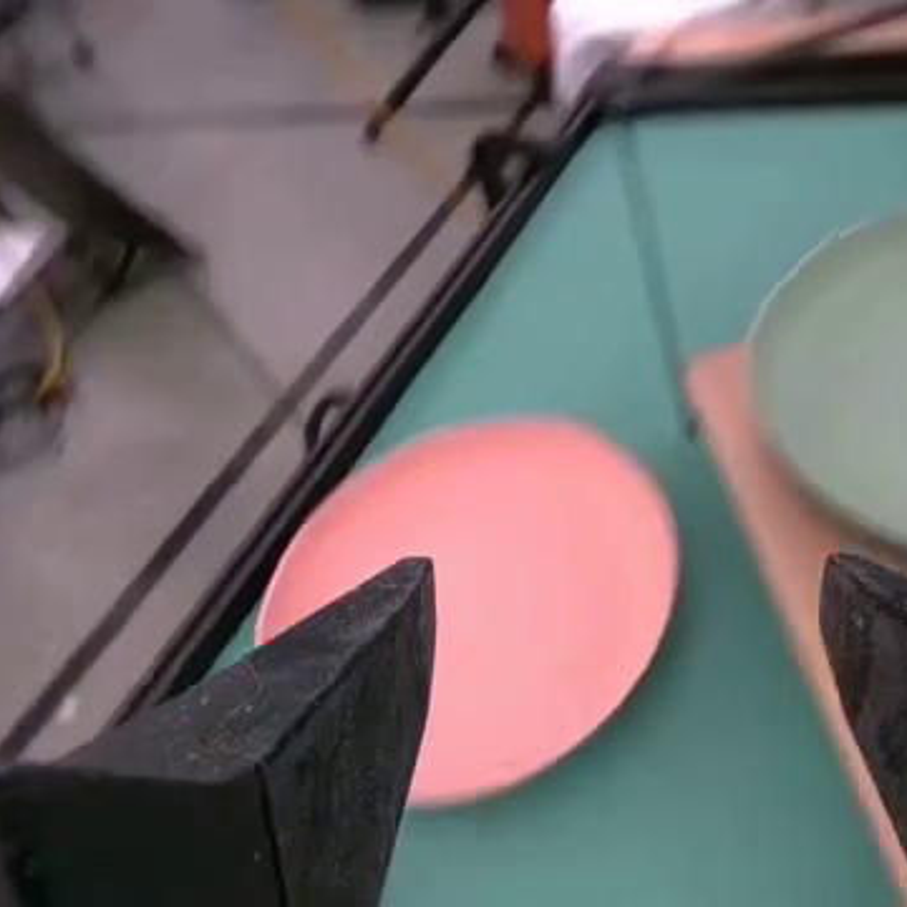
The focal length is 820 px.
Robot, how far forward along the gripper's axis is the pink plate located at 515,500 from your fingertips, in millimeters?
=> 280 millimeters.
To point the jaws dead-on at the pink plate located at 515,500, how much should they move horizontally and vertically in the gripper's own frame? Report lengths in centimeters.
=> 3.5 centimeters left / 10.2 centimeters down.
